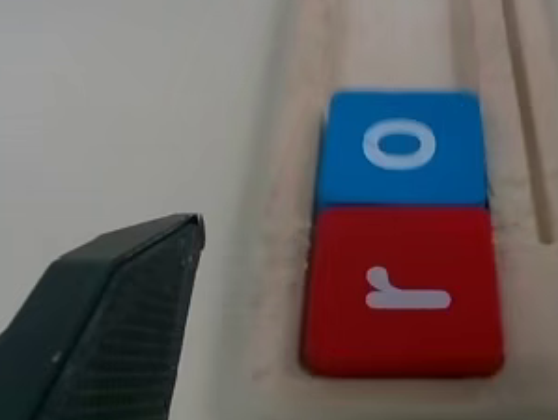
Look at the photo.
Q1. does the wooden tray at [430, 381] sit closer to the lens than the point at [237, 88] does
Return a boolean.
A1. True

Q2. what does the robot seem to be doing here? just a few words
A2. handling coloured number tiles

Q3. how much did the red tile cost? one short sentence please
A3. i can't tell what the red tile cost from a photo.

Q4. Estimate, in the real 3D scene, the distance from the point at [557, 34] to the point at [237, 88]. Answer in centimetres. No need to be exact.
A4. 8

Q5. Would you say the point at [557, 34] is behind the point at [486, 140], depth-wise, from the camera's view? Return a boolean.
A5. True

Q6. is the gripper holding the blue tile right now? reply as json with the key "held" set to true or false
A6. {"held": false}

